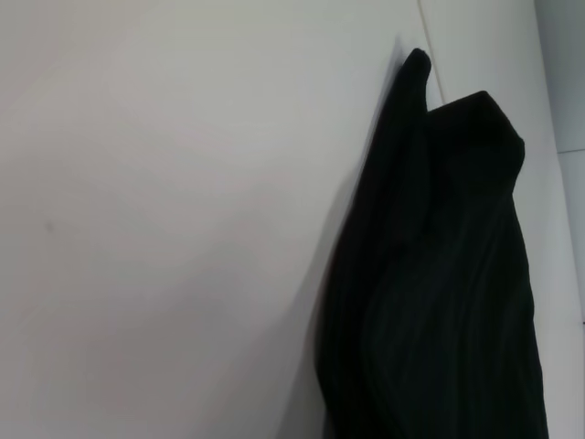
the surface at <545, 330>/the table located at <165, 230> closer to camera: table located at <165, 230>
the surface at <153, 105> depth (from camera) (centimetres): 12
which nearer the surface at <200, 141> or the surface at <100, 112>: surface at <100, 112>
